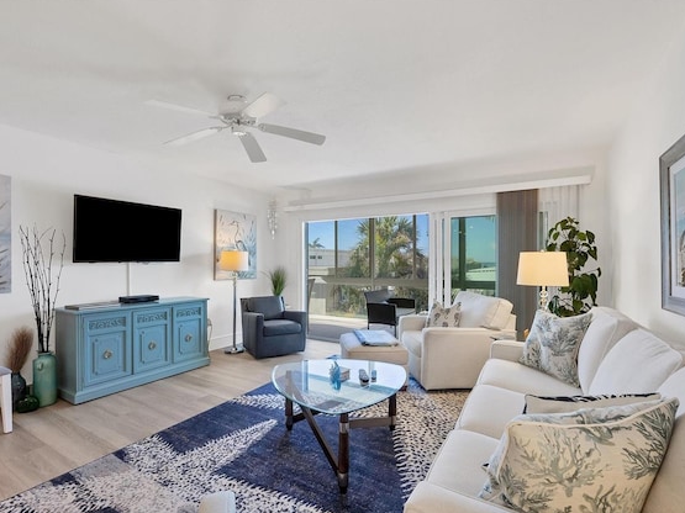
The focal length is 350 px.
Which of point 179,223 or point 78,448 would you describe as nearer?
point 78,448

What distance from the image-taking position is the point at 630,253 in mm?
2872

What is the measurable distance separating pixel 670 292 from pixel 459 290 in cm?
266

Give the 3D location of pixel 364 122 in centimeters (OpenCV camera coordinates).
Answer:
(18, -112, 290)

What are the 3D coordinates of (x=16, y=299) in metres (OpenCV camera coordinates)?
(-2.90, 0.38, 3.03)

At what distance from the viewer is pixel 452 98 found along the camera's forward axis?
97.1 inches

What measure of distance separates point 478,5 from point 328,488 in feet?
8.25

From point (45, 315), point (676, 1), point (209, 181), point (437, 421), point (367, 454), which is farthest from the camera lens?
point (209, 181)

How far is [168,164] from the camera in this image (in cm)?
410

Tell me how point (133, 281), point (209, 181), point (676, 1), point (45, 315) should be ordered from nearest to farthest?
point (676, 1), point (45, 315), point (133, 281), point (209, 181)

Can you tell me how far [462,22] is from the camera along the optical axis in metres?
1.69

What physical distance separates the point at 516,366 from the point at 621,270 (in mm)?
1552

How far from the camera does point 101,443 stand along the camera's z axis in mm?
2345

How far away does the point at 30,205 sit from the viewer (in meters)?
3.10

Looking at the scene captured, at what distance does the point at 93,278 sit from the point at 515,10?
4160mm

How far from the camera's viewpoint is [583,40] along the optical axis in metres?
1.85

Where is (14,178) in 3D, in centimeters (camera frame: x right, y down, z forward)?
(-290, -69, 301)

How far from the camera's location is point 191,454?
7.24 ft

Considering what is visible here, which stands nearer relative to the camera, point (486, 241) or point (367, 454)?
point (367, 454)

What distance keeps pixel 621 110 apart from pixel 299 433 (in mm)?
3458

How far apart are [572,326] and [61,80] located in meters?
3.71

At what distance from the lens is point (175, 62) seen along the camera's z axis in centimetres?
198
